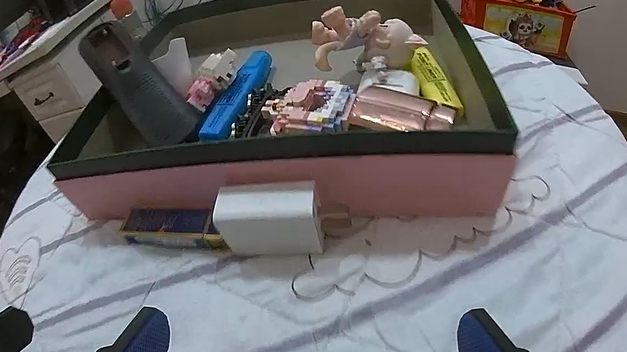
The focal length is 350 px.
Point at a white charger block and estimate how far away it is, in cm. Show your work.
Position in the image: (256, 217)
Edge pixels: (213, 222), (319, 217)
Apparent size = √((319 - 213)² + (222 - 217)²) = 106 px
Physical size ≈ 5.2 cm
Distance from the camera = focal length × physical size / apparent size = 350 × 5.2 / 106 = 17.2 cm
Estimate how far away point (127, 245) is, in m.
0.205
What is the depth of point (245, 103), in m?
0.251
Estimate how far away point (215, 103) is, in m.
0.251
